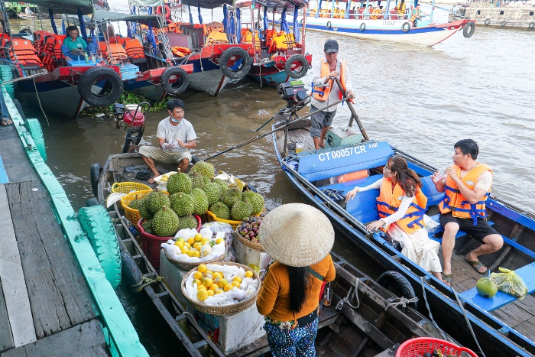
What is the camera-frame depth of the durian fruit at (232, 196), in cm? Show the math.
Edge pixels: (223, 203), (240, 190)
Physical size across the line of sight ≈ 23.7 cm
Size in pixels = √((240 − 223)² + (203 − 190)²) = 21 px
Focal length ≈ 390 px
Distance = focal length × physical size / size in pixels = 390 × 23.7 / 21 = 440.1 cm
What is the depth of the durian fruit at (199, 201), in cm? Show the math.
Edge pixels: (196, 187), (202, 214)
Physical size across the line of sight ≈ 30.6 cm
Size in pixels = √((202 − 196)² + (214 − 187)²) = 28 px
Distance = focal length × physical size / size in pixels = 390 × 30.6 / 28 = 426.2 cm
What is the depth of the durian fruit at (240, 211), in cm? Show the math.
Edge pixels: (230, 210), (252, 210)
Physical size across the line of sight ≈ 23.7 cm
Size in pixels = 252 − 230 = 22 px
Distance = focal length × physical size / size in pixels = 390 × 23.7 / 22 = 420.1 cm
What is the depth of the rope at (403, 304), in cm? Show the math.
Edge pixels: (385, 306), (418, 300)
Physical size across the line of sight ≈ 29.1 cm
Size in pixels = √((418 − 385)² + (306 − 300)²) = 34 px
Distance = focal length × physical size / size in pixels = 390 × 29.1 / 34 = 333.8 cm
